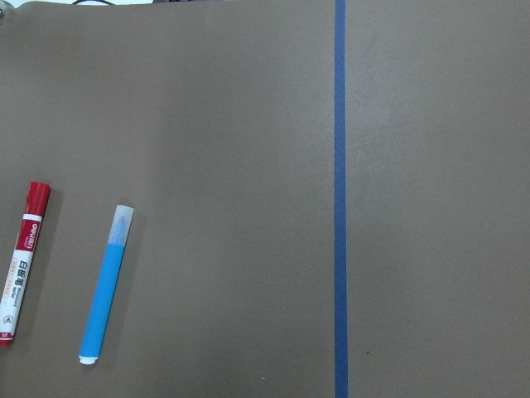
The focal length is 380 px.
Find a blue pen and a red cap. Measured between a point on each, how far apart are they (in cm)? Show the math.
Blue pen: at (102, 302), depth ≈ 32.1 cm
Red cap: at (39, 190), depth ≈ 35.4 cm
Offset across the image ≈ 11.9 cm
Depth offset = 35.4 - 32.1 = 3.3 cm
Straight-line distance = sqrt(offset across the image^2 + depth offset^2) = sqrt(11.9^2 + 3.3^2) = 12.3 cm
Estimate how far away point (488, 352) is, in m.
0.29
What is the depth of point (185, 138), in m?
0.37
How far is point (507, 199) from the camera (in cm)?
32.4
